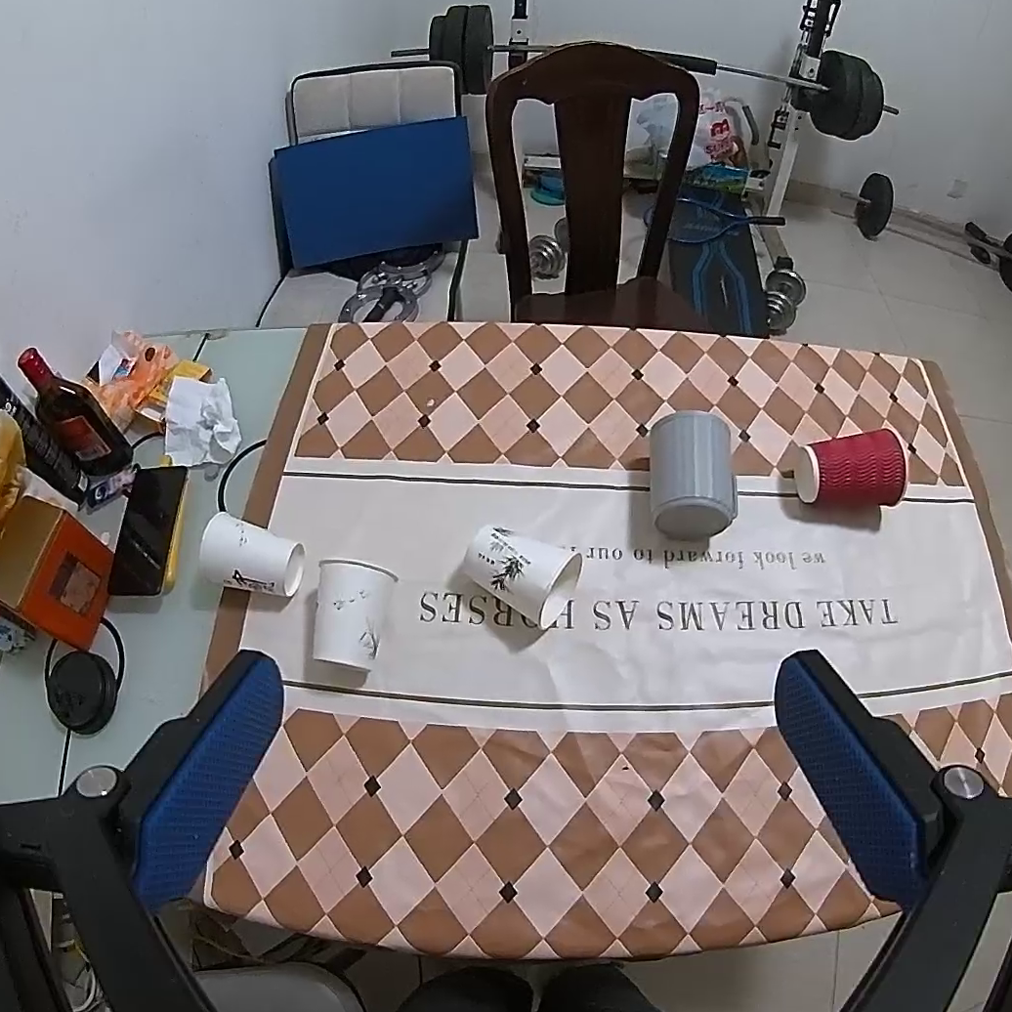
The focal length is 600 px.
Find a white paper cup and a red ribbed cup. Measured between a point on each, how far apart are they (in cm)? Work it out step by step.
White paper cup: pixel (533, 576), depth ≈ 44.6 cm
Red ribbed cup: pixel (854, 471), depth ≈ 50.1 cm
Difference across the image ≈ 31.1 cm
Depth difference = 50.1 − 44.6 = 5.5 cm
Straight-line distance = √(difference across the image² + depth difference²) = √(31.1² + 5.5²) = 31.6 cm
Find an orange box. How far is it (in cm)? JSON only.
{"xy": [45, 572], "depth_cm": 39.2}
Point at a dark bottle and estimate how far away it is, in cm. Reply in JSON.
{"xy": [67, 404], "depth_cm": 47.6}
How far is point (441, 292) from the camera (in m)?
1.115
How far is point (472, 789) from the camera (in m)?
0.409
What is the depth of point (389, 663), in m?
0.464
